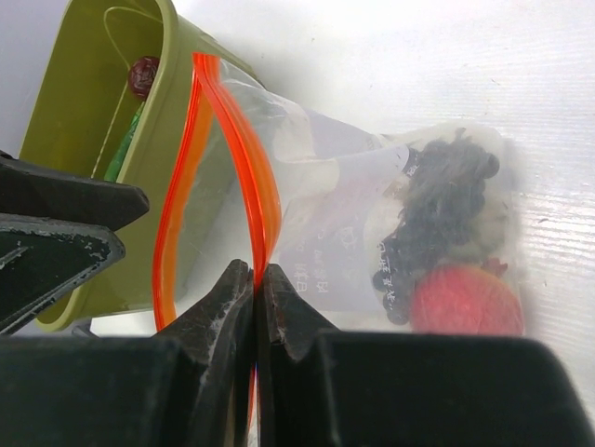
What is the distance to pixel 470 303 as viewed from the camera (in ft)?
1.061

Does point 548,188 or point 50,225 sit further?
point 548,188

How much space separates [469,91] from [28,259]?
347mm

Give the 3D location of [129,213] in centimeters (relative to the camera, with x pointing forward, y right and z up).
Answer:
(20.9, -9.1, 0.5)

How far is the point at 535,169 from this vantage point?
0.318 m

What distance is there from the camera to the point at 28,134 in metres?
0.515

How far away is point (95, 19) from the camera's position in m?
0.497

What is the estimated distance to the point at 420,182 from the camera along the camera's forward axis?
0.350 m

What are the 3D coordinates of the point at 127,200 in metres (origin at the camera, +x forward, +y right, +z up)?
(0.207, -0.091, 0.012)

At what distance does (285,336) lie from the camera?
0.263 feet

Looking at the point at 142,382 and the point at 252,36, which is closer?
the point at 142,382

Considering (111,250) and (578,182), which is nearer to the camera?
(111,250)

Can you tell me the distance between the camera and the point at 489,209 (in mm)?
330

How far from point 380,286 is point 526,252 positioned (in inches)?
4.35

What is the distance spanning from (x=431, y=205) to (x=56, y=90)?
19.66 inches

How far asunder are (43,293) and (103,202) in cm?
6.4

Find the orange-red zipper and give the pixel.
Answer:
(259, 182)

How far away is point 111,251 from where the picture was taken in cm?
15.5
